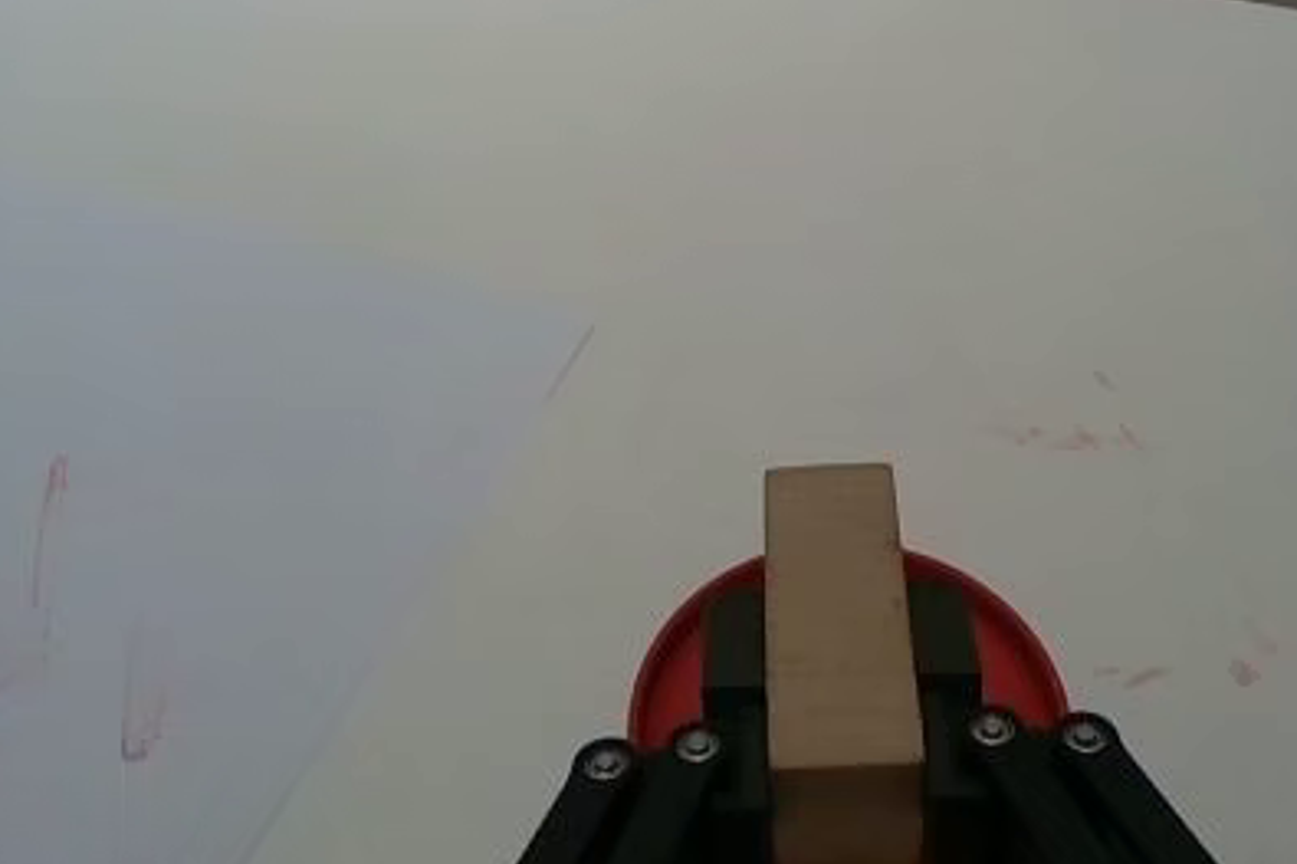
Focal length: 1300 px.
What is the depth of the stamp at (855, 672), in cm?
14.6
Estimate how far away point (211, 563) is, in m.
0.230
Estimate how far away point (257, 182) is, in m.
0.300
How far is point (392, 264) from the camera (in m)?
0.282
